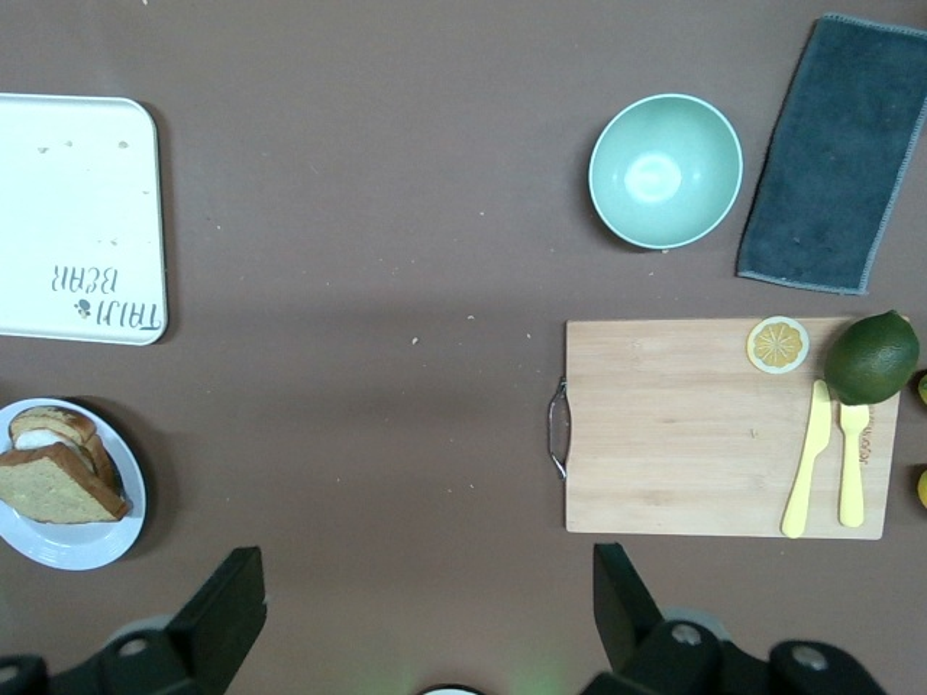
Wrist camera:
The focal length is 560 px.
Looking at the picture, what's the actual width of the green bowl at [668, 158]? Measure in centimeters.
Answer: 13.2
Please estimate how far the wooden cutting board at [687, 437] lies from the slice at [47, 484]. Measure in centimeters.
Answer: 69.7
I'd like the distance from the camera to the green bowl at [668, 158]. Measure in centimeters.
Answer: 53.0
